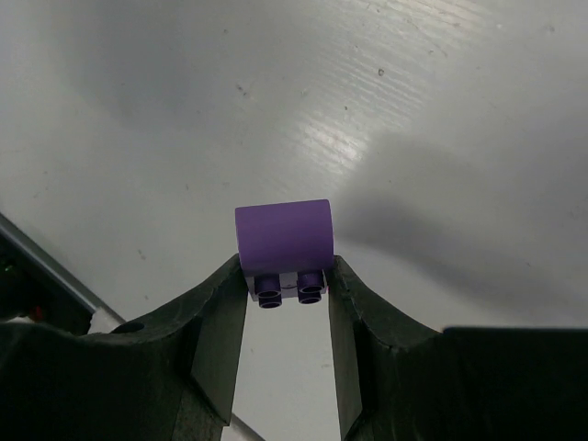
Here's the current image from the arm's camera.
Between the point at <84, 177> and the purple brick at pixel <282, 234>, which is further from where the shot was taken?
point at <84, 177>

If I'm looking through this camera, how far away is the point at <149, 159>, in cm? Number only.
24.3

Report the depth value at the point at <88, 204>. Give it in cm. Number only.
29.0

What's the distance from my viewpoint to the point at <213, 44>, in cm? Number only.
19.3

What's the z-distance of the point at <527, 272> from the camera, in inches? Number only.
6.3

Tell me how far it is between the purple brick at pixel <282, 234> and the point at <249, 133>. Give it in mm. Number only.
95

